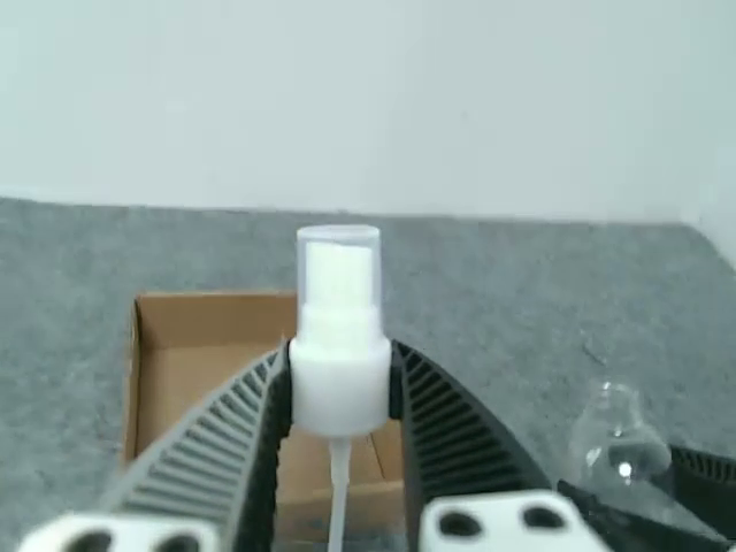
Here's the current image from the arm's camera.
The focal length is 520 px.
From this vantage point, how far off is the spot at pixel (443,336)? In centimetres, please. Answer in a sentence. Seen from the camera, the spot at pixel (443,336) lies at a depth of 48.2 centimeters.
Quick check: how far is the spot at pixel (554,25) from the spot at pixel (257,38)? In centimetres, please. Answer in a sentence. The direct distance between the spot at pixel (554,25) and the spot at pixel (257,38) works out to 28.1 centimeters.
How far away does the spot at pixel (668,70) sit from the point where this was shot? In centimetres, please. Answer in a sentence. The distance from the camera to the spot at pixel (668,70) is 55.4 centimeters.
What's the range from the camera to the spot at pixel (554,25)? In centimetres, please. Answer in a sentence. From the lens, the spot at pixel (554,25) is about 49.7 centimeters away.
